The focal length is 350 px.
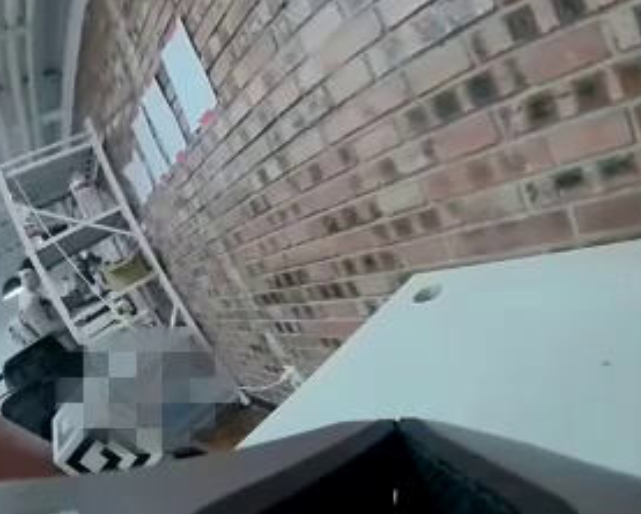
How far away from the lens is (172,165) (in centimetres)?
137.9

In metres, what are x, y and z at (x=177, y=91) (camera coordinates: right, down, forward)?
(-0.499, -0.547, 1.106)

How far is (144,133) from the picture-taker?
1455mm

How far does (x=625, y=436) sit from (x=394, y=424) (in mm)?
234

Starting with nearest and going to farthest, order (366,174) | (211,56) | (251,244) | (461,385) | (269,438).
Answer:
1. (461,385)
2. (269,438)
3. (366,174)
4. (211,56)
5. (251,244)

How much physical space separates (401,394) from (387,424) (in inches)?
12.75

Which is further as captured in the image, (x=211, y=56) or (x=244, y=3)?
(x=211, y=56)

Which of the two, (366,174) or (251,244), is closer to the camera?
(366,174)

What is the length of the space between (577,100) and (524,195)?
17.0 centimetres

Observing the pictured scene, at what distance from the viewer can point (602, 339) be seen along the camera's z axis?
0.278 m

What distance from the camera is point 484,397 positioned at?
31.3cm

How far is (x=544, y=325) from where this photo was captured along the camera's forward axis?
0.353m

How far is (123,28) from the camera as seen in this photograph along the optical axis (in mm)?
1230

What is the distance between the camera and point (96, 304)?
194.4 cm

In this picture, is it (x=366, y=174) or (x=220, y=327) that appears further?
(x=220, y=327)

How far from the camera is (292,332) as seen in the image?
129.6 centimetres

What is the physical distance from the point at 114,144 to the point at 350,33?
5.875ft

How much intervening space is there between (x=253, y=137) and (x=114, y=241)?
1.696 m

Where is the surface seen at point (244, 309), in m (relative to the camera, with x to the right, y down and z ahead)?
(-0.332, 0.223, 1.518)

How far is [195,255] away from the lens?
1648 mm

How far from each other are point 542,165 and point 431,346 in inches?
12.61

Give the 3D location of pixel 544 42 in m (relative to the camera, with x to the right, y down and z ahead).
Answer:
(0.293, -0.297, 0.363)

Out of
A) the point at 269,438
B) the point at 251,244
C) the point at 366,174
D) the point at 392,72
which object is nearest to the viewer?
the point at 269,438
